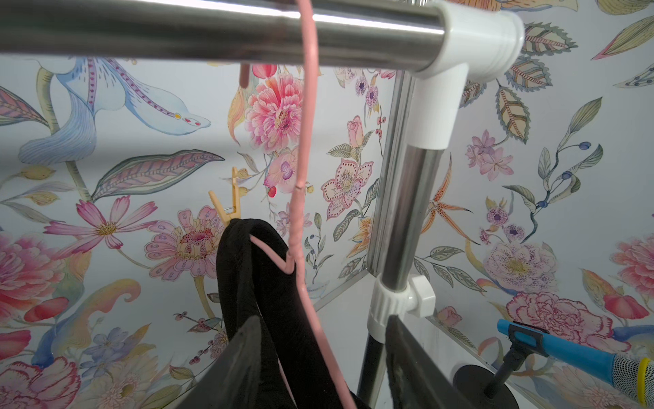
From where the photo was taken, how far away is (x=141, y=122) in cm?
28.7

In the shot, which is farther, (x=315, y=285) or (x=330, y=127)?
(x=315, y=285)

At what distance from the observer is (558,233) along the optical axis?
1.351 feet

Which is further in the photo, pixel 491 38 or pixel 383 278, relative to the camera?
pixel 383 278

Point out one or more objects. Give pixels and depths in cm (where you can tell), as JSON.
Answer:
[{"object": "thin pink hanger", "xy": [305, 141]}, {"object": "steel rail", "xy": [212, 31], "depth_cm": 6.6}, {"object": "small tan wooden clothespin", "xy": [236, 196], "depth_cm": 40.3}]

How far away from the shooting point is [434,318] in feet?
2.177

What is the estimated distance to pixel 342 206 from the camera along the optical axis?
600 mm

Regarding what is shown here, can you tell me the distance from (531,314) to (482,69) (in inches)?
22.90

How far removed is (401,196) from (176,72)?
31.6 cm

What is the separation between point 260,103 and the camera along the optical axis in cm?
37.1

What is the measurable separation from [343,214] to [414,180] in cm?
48.6

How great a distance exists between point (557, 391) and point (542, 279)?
0.231 metres

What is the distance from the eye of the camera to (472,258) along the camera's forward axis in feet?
1.776

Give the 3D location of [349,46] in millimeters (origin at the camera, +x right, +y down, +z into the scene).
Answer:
(9, -52, 84)

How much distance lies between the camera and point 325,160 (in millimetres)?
505

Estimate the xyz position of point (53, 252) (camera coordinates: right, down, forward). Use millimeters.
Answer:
(-328, 60, 277)

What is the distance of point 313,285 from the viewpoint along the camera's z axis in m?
0.654

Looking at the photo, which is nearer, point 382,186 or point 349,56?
point 349,56
